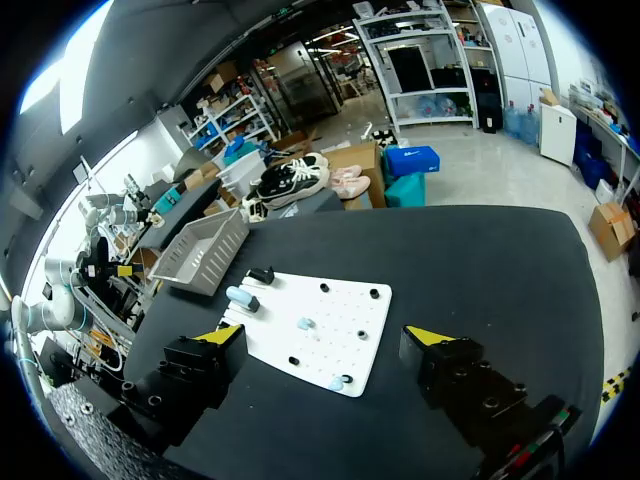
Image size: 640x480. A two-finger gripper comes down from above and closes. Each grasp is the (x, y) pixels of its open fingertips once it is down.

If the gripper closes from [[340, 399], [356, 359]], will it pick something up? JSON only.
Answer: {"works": true}

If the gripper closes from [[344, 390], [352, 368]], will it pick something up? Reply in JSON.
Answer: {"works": true}

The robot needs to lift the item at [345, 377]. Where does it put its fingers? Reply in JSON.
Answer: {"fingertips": [[343, 391], [352, 367]]}

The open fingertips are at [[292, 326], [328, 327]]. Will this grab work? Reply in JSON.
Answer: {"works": true}

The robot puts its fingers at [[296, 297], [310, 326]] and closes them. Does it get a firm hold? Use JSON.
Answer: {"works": false, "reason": "finger_hits_object"}

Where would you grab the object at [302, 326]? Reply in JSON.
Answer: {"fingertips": [[308, 346], [310, 311]]}

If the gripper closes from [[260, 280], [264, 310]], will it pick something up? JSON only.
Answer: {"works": false, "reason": "misses"}

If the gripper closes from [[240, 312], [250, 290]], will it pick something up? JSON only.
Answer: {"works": true}

